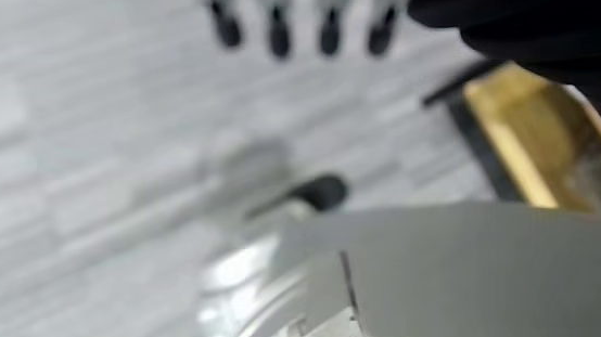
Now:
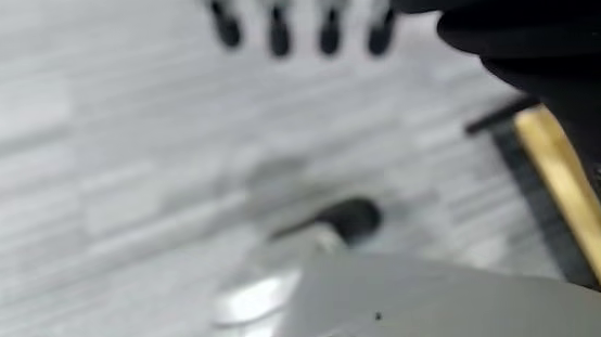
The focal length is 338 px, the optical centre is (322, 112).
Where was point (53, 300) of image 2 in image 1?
[30, 302]
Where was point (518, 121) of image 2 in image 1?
[466, 91]
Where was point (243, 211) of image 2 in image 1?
[219, 196]
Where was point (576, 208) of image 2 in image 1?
[521, 164]
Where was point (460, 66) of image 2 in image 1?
[414, 42]
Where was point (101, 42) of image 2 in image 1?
[48, 38]
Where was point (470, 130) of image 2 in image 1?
[426, 102]
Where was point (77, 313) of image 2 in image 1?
[57, 311]
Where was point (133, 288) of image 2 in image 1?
[112, 281]
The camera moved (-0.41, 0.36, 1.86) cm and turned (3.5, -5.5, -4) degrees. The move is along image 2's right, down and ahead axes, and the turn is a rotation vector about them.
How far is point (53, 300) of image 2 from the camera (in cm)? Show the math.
Same point in image 1: (30, 302)
Lens distortion: small
Without the rotation = (30, 302) rotated by (-3.5, 5.5, 4) degrees = (62, 295)
Disparity in x = 62 - 53 = 9 px, too small to triangulate
Estimated depth ~ 43.3 cm
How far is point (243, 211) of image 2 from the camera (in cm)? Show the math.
Same point in image 1: (219, 196)
Lens distortion: small
Without the rotation = (219, 196) rotated by (-3.5, 5.5, 4) degrees = (246, 210)
Disparity in x = 246 - 243 = 3 px, too small to triangulate
Estimated depth ~ 49.8 cm
